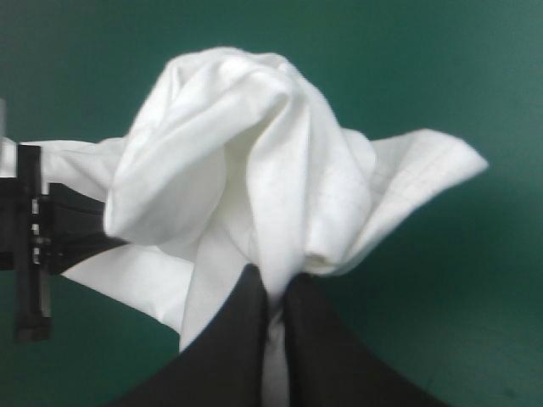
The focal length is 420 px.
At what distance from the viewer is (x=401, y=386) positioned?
65 millimetres

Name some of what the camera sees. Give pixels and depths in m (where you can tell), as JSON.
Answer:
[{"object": "teal-green cover", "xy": [424, 68], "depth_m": 0.229}, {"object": "T-shirt", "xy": [246, 153]}]

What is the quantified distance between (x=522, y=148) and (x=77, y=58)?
17.07 inches

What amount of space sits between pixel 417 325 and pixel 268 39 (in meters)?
0.21

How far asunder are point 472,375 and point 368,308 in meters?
0.06

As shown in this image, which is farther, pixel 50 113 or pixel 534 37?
pixel 50 113

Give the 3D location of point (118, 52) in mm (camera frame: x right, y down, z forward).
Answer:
(-148, -128, 412)

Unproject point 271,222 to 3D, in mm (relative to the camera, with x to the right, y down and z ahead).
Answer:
(0, 10, 109)

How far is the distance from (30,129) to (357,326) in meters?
0.46

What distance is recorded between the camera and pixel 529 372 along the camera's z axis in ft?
0.63

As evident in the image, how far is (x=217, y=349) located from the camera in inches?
3.00

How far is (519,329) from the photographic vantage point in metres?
0.20

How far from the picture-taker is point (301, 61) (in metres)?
0.28

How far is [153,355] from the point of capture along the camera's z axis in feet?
1.12

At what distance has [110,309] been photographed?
37.9 centimetres

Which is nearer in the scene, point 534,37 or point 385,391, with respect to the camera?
point 385,391

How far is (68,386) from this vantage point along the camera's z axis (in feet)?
1.35

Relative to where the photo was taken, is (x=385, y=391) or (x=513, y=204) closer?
(x=385, y=391)
